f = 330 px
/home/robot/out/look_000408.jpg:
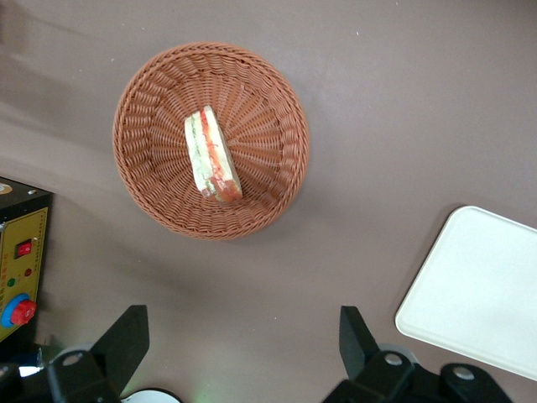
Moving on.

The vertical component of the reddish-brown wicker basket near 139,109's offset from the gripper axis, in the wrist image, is 142 mm up.
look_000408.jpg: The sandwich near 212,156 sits 320 mm from the gripper's fingertips.
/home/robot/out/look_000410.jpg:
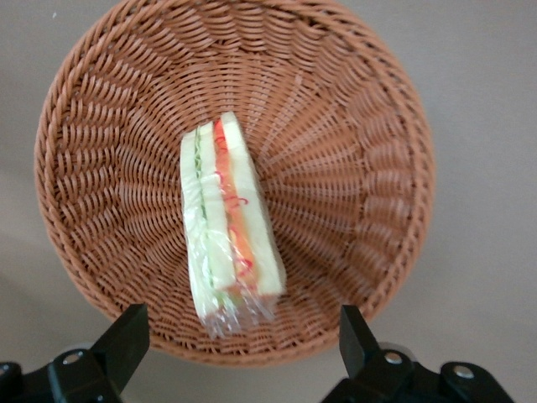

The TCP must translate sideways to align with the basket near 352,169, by 82 mm to the right.
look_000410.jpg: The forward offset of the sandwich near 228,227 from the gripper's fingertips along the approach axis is 44 mm.
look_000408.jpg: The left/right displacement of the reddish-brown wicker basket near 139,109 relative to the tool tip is 188 mm to the left.
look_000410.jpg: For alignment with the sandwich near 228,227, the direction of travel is left.
